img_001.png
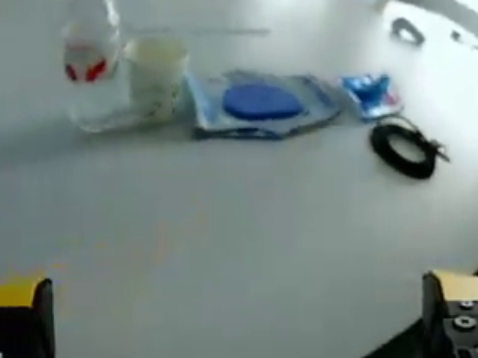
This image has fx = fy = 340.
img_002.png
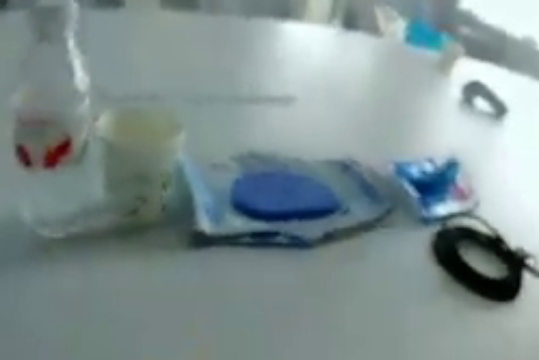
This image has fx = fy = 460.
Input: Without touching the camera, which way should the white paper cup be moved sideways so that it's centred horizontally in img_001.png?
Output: right
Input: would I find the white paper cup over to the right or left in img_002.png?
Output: left
